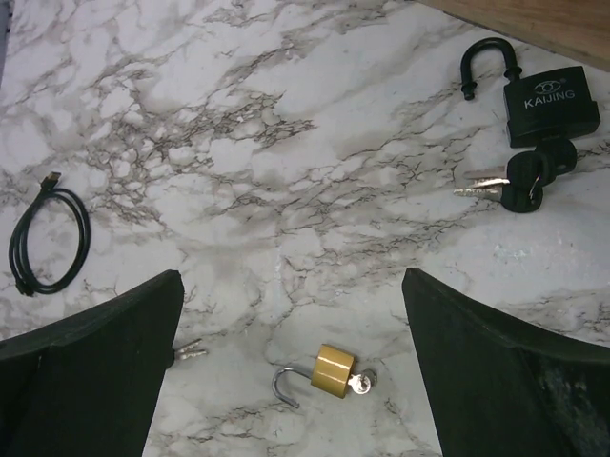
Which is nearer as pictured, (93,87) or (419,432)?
(419,432)

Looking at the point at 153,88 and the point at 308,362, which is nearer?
the point at 308,362

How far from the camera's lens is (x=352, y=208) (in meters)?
0.344

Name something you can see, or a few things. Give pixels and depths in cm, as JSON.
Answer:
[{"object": "small key", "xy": [361, 382], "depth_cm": 31.2}]

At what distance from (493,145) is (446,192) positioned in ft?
0.175

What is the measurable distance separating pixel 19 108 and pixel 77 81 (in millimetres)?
126

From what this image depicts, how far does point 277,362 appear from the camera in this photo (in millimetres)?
348

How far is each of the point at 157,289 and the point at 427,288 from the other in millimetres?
90

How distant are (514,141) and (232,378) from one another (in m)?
0.324

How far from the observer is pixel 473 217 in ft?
0.996

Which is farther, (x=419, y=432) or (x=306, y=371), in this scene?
(x=306, y=371)

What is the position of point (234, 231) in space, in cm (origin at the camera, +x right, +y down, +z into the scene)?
(-7.5, 0.1, 38.7)

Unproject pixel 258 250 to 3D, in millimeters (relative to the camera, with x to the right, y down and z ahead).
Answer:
(-49, 20, 373)

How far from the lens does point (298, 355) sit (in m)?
0.341

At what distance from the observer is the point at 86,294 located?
17.87 inches

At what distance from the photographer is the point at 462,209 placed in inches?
12.10

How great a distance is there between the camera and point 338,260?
341 millimetres

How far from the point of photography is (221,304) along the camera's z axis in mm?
380
